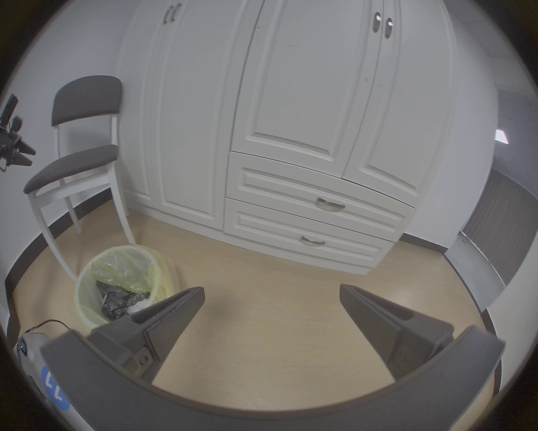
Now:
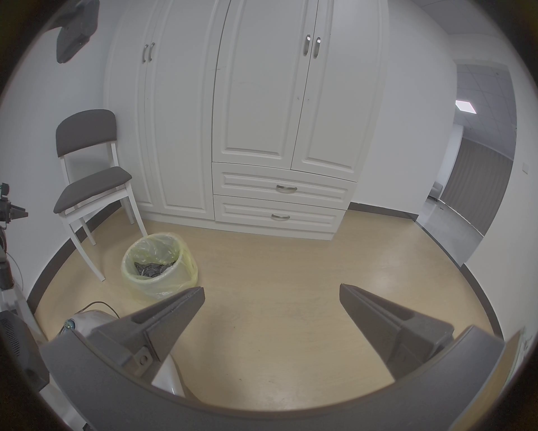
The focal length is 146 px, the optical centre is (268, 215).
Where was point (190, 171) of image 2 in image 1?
[198, 160]
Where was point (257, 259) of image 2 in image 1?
[273, 296]
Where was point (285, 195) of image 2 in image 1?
[325, 213]
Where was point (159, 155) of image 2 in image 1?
[162, 135]
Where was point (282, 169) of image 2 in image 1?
[330, 176]
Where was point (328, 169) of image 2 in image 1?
[389, 187]
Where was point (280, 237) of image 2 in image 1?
[306, 265]
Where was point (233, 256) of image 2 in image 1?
[240, 285]
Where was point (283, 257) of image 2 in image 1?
[309, 295]
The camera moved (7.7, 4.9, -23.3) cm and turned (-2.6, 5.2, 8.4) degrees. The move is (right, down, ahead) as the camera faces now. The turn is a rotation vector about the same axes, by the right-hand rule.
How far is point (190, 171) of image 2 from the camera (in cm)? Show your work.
Match in image 1: (198, 160)
Lens distortion: too large to triangulate
Depth by eye ≈ 70.6 cm
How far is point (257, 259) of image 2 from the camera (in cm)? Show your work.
Match in image 1: (273, 296)
Lens distortion: too large to triangulate
Depth by eye ≈ 77.6 cm
